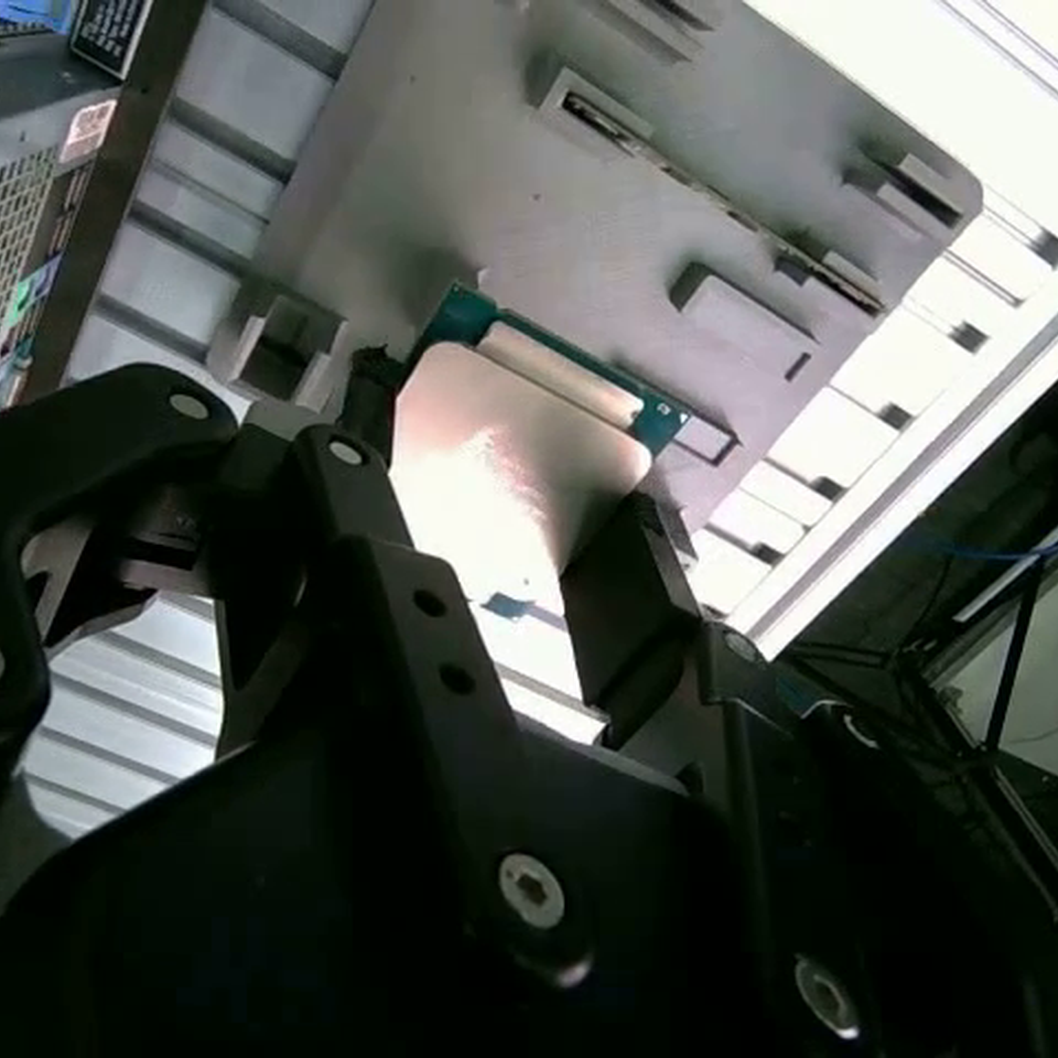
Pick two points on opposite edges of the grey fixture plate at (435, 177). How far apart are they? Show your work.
Physical size ≈ 21.5 cm
Edges: (346, 68), (857, 343)
Apparent size = √((857 − 346)² + (343 − 68)²) = 580 px
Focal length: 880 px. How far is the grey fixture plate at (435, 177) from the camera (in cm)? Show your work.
Distance = focal length × physical size / apparent size = 880 × 21.5 / 580 = 32.6 cm
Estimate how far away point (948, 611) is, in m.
1.263
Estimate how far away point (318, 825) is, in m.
0.069
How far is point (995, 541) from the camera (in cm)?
137.0
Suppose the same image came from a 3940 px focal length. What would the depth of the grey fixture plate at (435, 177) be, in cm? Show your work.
Distance = focal length × physical size / apparent size = 3940 × 21.5 / 580 = 146.1 cm
